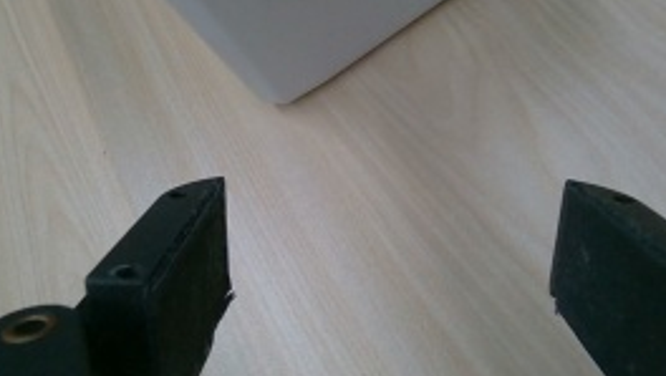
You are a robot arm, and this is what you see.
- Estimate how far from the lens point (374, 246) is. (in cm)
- 19.9 cm
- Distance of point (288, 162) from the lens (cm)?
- 22.2 cm
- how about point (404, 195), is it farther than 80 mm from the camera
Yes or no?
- Yes
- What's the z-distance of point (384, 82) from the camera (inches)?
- 8.7 in
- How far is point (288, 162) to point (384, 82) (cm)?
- 5.1 cm
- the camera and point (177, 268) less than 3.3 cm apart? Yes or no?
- No
